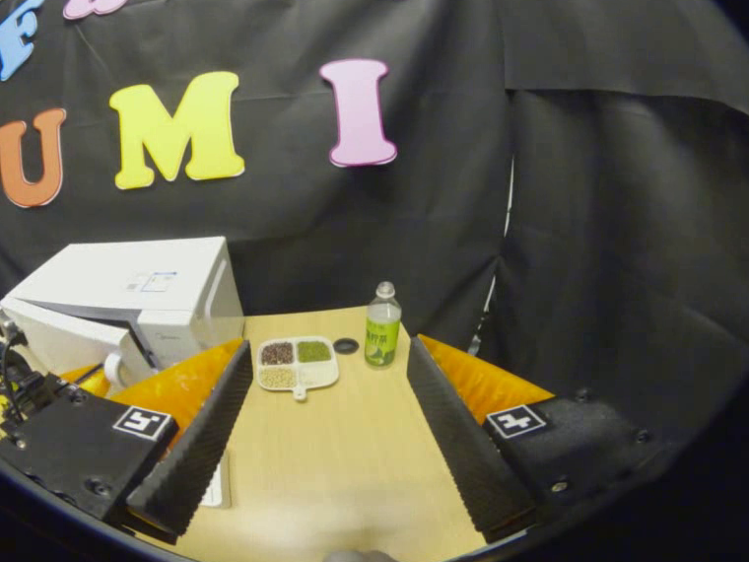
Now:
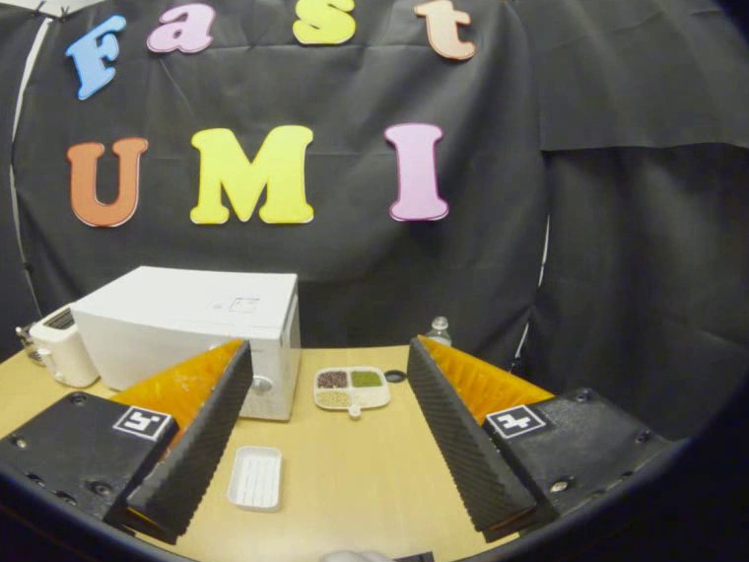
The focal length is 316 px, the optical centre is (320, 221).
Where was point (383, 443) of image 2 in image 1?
[334, 427]
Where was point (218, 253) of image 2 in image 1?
[147, 220]
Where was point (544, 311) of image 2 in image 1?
[511, 262]
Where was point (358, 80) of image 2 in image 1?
[289, 19]
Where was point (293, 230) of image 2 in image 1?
[223, 185]
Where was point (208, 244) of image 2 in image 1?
[136, 210]
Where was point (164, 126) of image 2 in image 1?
[81, 92]
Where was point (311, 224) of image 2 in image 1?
[243, 177]
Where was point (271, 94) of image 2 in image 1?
[192, 42]
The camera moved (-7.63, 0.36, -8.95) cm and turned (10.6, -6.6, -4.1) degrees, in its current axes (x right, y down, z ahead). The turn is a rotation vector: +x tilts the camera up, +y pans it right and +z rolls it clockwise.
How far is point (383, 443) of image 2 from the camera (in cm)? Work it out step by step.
Match in image 1: (334, 427)
Lens distortion: too large to triangulate
Depth: about 41.2 cm
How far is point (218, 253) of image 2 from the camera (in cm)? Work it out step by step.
Match in image 1: (147, 220)
Lens distortion: too large to triangulate
Depth: about 89.8 cm
